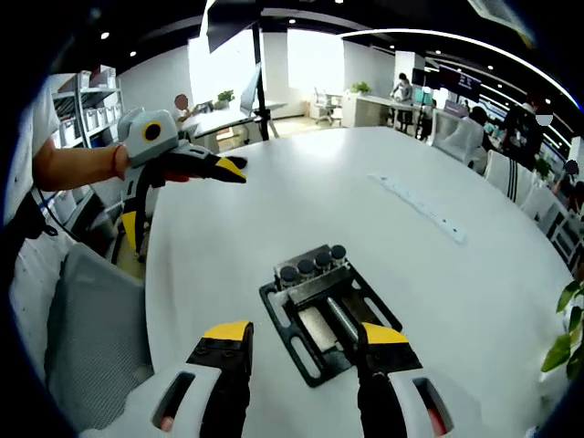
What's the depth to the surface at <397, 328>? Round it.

Approximately 0.20 m.

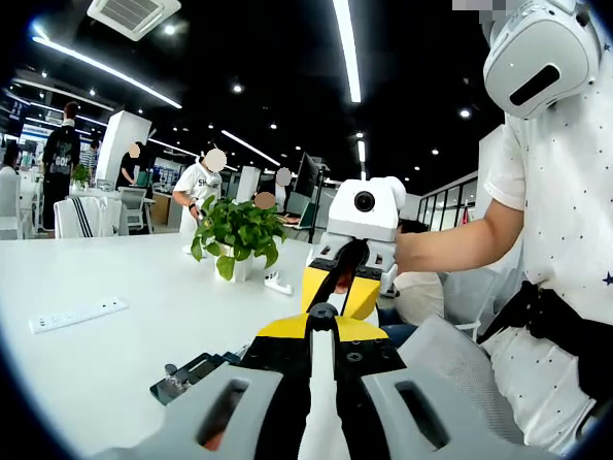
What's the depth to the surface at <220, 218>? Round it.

Approximately 0.70 m.

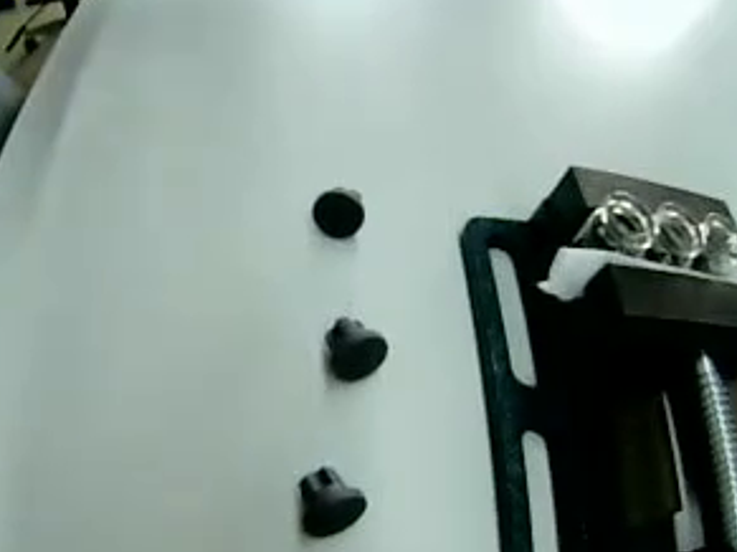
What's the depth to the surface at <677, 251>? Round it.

Approximately 0.15 m.

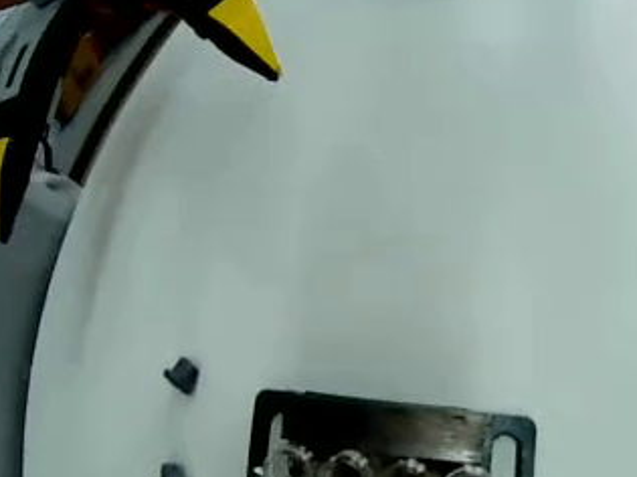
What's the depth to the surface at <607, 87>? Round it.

Approximately 0.25 m.

